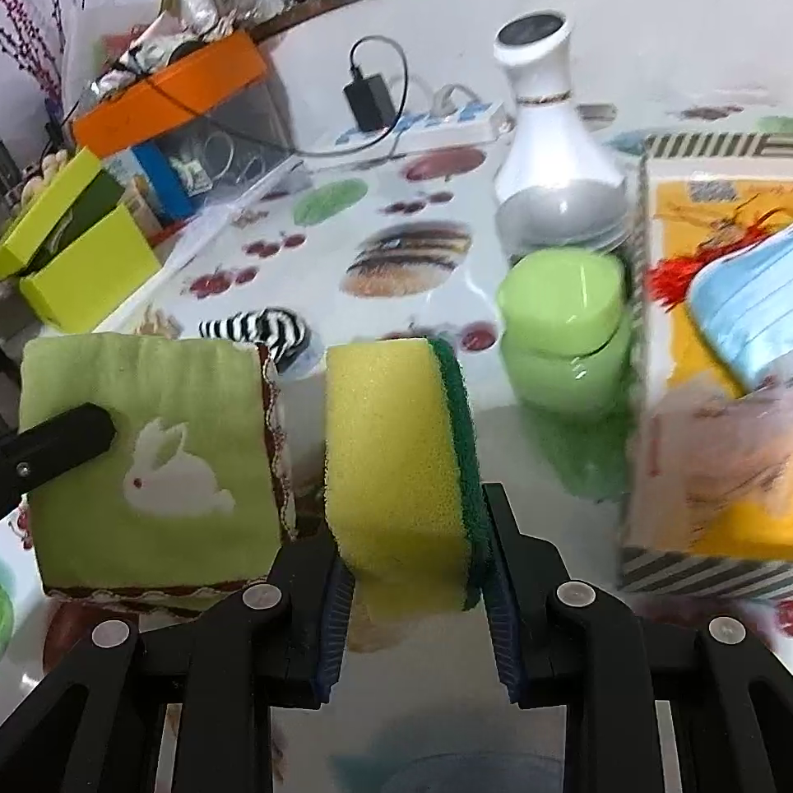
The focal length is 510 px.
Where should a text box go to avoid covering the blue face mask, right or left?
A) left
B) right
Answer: A
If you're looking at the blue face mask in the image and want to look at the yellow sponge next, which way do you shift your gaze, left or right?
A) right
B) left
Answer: B
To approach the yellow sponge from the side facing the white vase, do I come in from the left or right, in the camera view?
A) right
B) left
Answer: A
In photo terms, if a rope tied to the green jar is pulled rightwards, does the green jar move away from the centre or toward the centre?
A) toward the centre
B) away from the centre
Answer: B
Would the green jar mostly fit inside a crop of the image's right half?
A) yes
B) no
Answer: A
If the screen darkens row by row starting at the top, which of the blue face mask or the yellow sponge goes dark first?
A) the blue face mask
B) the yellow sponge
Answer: A
